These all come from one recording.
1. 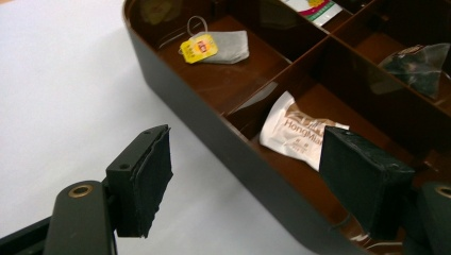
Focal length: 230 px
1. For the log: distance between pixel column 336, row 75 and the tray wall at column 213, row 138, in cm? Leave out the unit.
12.7
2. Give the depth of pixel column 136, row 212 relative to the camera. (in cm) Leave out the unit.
6.7
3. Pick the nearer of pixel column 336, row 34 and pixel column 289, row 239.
pixel column 289, row 239
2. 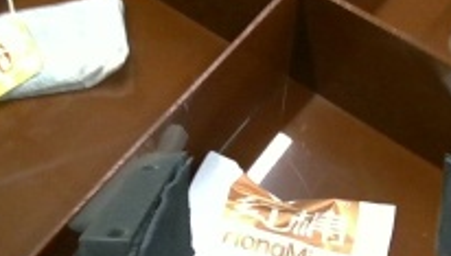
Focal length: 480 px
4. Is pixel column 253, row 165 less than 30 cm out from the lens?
Yes.
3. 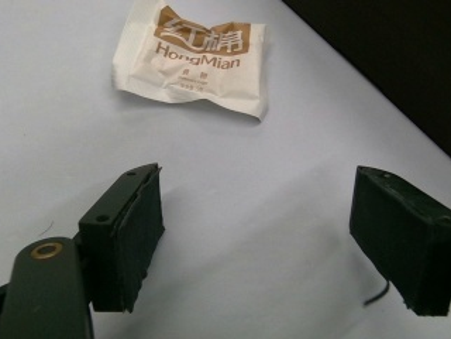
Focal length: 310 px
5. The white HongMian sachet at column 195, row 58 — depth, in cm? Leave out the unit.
13.3
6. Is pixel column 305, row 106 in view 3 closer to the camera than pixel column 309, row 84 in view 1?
Yes.
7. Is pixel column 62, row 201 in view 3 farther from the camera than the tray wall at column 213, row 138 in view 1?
No.
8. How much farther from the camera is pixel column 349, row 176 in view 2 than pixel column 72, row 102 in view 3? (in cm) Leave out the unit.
3.7
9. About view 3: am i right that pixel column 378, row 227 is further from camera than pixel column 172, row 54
No.
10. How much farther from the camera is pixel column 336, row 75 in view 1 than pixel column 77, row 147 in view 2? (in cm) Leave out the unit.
2.9
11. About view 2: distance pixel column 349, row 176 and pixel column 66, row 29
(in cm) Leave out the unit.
11.9
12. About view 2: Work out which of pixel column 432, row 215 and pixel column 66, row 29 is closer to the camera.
pixel column 432, row 215
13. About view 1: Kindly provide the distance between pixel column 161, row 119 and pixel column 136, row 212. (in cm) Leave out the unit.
13.4
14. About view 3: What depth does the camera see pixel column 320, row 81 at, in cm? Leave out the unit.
14.1
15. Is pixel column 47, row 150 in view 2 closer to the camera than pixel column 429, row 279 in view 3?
No.
